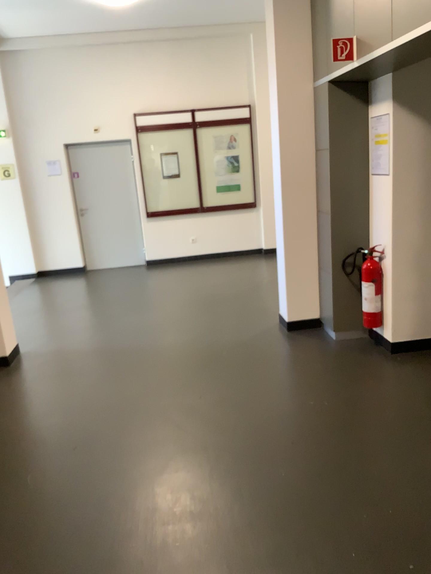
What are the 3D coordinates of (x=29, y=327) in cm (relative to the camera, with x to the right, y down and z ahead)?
(-191, 48, 497)

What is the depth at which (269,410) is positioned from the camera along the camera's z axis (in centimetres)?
306

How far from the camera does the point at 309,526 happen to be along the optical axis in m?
2.09

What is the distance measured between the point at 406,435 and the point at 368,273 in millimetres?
1538

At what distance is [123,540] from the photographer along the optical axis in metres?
2.10

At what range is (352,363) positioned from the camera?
3.66 metres

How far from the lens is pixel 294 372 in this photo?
3586 millimetres

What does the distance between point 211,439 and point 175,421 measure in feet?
1.07

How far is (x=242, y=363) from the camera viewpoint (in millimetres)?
3822

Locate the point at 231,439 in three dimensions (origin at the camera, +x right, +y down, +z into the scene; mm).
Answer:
(96, 915, 2777)

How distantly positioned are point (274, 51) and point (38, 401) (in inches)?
128

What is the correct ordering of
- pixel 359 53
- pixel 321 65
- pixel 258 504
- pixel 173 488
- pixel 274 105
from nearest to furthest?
pixel 258 504, pixel 173 488, pixel 359 53, pixel 321 65, pixel 274 105

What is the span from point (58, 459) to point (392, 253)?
105 inches

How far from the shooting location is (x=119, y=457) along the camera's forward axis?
2.69 m

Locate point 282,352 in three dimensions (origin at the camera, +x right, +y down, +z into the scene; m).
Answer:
(0.57, 0.59, 3.99)

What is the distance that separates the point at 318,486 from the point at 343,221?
2303mm

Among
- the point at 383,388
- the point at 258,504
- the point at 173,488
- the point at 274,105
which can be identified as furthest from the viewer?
the point at 274,105

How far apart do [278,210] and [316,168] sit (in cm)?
48

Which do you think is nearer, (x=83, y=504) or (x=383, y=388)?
(x=83, y=504)

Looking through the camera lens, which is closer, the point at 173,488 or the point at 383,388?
the point at 173,488

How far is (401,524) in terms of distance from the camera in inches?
81.1

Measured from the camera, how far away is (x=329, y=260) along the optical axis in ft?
13.7

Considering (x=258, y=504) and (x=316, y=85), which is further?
(x=316, y=85)
